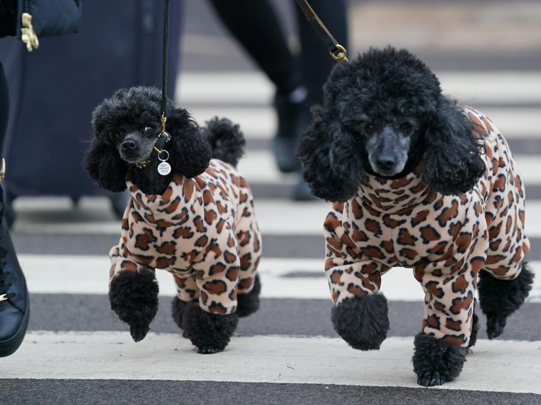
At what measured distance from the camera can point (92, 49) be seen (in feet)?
31.3

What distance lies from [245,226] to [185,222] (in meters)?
0.64

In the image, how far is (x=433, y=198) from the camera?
5500mm

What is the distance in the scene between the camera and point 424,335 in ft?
19.1

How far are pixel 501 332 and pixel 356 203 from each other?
1110 millimetres

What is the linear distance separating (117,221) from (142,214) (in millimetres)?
4384

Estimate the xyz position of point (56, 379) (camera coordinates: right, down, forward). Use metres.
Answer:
(-0.58, 0.48, 5.97)

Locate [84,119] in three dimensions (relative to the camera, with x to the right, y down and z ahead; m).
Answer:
(-0.81, -0.36, 9.65)

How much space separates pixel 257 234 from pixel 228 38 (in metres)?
15.5

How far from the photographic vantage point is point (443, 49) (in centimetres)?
1966

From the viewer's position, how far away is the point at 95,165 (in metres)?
6.04

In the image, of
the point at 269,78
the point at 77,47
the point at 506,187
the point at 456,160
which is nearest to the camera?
the point at 456,160

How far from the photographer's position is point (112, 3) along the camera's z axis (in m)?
9.51

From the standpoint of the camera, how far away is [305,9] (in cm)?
624

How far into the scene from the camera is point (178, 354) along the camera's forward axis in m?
6.47

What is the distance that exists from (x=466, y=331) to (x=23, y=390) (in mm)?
1172

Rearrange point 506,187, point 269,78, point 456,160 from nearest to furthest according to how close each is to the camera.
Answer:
1. point 456,160
2. point 506,187
3. point 269,78

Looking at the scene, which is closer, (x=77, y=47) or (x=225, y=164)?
(x=225, y=164)

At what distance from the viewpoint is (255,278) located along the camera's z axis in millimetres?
7019

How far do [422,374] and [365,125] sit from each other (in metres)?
0.84

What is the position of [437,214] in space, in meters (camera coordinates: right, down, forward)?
(0.42, 0.03, 5.51)

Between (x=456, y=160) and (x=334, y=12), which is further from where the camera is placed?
(x=334, y=12)
